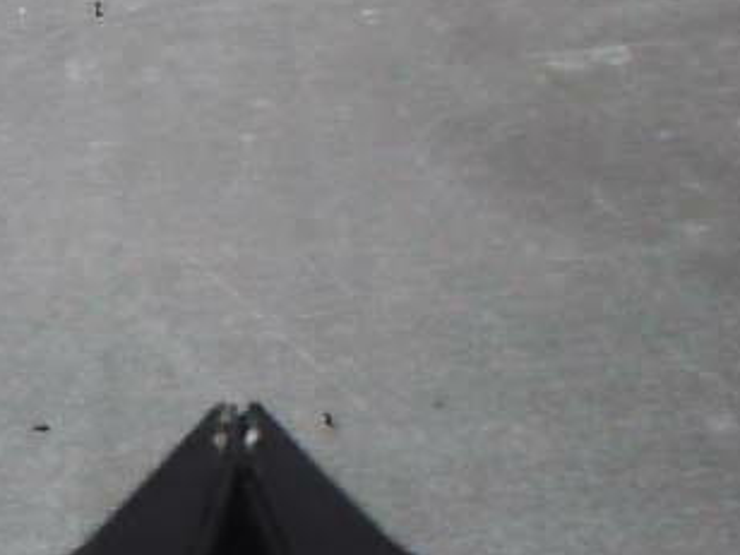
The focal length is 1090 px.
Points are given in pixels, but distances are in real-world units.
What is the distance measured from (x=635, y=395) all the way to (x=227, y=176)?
0.147 m

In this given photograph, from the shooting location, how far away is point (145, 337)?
0.967ft

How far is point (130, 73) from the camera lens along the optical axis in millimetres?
409

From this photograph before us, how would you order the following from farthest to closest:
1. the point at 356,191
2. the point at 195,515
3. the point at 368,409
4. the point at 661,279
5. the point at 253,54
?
the point at 253,54 > the point at 356,191 > the point at 661,279 > the point at 368,409 > the point at 195,515

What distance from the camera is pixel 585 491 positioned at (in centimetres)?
26.2

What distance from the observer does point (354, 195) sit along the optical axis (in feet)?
1.147

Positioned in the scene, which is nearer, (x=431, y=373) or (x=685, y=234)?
(x=431, y=373)

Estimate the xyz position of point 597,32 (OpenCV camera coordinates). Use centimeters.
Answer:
(8.9, -9.7, 44.1)

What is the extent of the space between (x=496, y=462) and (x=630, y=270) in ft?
0.285

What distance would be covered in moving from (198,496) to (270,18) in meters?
0.368

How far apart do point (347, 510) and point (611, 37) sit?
0.367m

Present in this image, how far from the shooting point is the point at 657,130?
38.4 centimetres

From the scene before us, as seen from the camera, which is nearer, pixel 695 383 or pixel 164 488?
pixel 164 488

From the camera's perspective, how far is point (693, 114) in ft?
1.289

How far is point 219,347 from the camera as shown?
0.294m

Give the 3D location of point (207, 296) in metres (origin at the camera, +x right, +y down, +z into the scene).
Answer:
(-0.046, 0.006, 0.309)

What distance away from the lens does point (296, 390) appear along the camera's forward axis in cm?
28.2

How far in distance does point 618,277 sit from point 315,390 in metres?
0.097

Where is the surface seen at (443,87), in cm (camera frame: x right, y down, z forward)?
(2.7, -7.0, 40.5)

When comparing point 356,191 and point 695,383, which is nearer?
point 695,383

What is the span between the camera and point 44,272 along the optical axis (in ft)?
1.035

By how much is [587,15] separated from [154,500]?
0.388 m

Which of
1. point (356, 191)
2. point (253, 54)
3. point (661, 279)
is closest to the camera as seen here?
point (661, 279)
